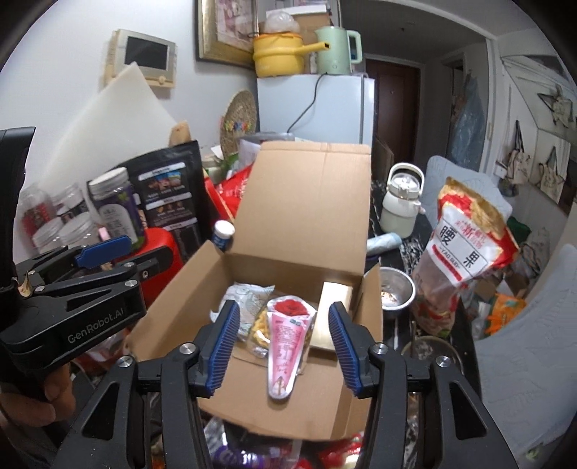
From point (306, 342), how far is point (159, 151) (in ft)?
1.283

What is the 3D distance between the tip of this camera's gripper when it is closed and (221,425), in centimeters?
17.8

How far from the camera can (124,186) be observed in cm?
22.6

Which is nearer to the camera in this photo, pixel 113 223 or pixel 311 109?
pixel 113 223

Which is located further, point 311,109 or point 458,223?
point 311,109

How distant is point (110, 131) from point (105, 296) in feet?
1.483

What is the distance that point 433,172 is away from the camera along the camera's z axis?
640mm

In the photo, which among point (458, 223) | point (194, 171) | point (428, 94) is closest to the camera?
point (458, 223)

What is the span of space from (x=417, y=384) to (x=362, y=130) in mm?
967

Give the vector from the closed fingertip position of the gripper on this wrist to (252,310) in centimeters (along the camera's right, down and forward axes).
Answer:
(-5.0, 6.4, 20.5)

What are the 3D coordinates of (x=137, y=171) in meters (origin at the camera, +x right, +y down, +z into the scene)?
(-0.250, -0.128, 0.303)

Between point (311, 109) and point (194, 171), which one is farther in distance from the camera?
point (311, 109)

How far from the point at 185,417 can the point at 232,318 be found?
2.52 inches

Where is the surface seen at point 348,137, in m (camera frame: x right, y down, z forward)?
(0.276, -0.466, 0.842)

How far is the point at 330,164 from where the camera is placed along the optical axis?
0.386 m

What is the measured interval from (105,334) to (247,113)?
0.719 metres

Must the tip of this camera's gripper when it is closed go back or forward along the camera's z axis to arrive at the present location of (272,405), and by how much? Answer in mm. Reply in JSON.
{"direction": "forward", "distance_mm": 112}

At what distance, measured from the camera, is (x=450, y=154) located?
4.842 ft

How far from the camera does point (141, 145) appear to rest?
40.0cm

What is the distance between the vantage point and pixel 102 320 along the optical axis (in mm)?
69

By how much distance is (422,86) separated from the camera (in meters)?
2.214

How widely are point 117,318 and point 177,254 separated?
265 millimetres

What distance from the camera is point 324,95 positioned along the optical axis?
75.3cm

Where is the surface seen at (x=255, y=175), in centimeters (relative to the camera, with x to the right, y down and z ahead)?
(-5.5, -13.7, 41.2)

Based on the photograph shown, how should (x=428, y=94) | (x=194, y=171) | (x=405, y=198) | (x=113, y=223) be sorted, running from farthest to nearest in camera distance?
(x=428, y=94) > (x=405, y=198) > (x=194, y=171) > (x=113, y=223)

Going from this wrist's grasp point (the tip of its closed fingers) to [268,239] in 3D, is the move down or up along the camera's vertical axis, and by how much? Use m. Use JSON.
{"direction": "up", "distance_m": 0.048}

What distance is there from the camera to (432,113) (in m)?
2.211
